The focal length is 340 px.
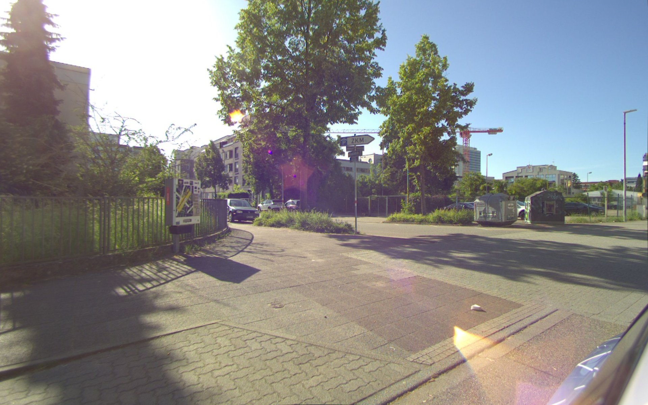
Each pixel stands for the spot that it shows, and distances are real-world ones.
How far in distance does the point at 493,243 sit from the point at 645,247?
13.8 feet

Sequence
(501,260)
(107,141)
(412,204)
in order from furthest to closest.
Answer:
(412,204)
(107,141)
(501,260)

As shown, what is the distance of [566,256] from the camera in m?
8.07

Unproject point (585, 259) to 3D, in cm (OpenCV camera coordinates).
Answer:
(606, 134, 764)

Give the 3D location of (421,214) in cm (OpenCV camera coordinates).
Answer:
(629, 95, 2080)

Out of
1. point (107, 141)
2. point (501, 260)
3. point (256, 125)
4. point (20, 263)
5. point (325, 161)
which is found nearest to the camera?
point (20, 263)

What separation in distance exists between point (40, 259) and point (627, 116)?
29177 mm

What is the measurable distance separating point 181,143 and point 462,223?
1415 centimetres

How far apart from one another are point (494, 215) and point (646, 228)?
6130 millimetres

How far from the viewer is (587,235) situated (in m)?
12.0

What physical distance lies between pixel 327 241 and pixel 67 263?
6178 millimetres

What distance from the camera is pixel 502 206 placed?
52.9 ft

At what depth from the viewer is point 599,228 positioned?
47.7 feet

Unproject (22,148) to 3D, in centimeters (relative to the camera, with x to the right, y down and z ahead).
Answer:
(-1038, -169, 1171)

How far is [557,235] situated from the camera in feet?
39.1

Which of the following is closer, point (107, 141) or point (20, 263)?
point (20, 263)

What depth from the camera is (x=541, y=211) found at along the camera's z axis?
1850 centimetres

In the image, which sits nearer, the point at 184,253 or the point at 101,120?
the point at 184,253

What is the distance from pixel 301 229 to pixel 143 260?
23.7 feet

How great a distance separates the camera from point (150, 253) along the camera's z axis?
23.2ft

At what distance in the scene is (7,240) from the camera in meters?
5.86

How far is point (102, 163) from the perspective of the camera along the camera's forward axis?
10.8 m

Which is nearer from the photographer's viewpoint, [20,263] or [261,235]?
[20,263]
